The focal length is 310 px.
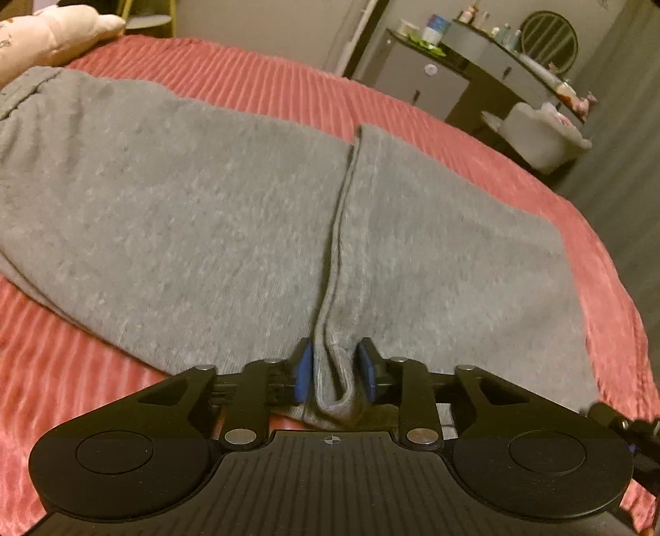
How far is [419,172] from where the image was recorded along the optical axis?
0.929ft

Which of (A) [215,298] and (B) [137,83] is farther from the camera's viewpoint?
(B) [137,83]

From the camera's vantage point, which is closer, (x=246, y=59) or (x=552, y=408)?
(x=552, y=408)

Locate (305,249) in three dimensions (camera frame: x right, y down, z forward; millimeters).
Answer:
(-16, -17, 203)

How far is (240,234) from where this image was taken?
19.2cm

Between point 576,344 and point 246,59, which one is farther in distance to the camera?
point 246,59

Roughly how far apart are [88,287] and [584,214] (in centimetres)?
192.2

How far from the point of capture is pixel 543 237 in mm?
334

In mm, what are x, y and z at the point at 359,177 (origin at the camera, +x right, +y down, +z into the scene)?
(24, -81, 245)

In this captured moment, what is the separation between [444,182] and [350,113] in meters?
0.188

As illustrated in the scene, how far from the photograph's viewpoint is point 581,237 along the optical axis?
1.841ft

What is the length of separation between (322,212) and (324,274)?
53 millimetres

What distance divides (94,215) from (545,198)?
2.626ft

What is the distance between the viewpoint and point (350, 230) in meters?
0.216

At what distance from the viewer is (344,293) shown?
18.0 cm

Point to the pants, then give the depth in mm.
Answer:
(185, 215), 185 mm

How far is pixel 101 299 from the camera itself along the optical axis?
0.435 feet

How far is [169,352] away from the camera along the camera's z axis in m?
0.141
